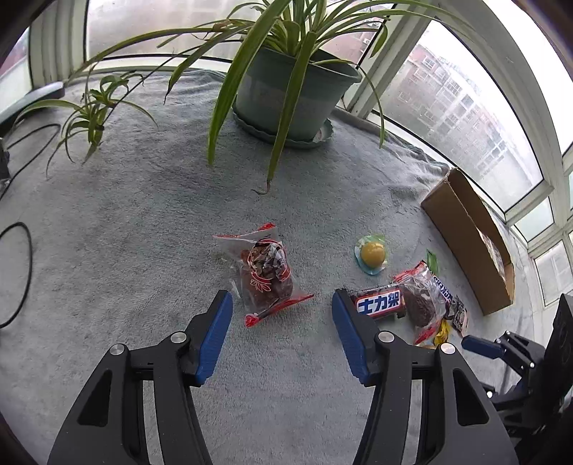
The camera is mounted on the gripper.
Is pixel column 376, row 353 nearer to the camera than pixel column 98, row 198, or the other way round?
Answer:
Pixel column 376, row 353.
Please identify which of pixel column 327, row 394 and pixel column 165, row 196 is nearest the camera.
Answer:
Pixel column 327, row 394.
camera distance: pixel column 271, row 79 less than pixel column 196, row 338?
Answer:
Nope.
Say the depth of pixel column 297, row 327.
Answer:
Roughly 6.2 inches.
Can you measure pixel column 98, row 198 to pixel column 165, row 196?
Answer:
Roughly 2.8 inches.
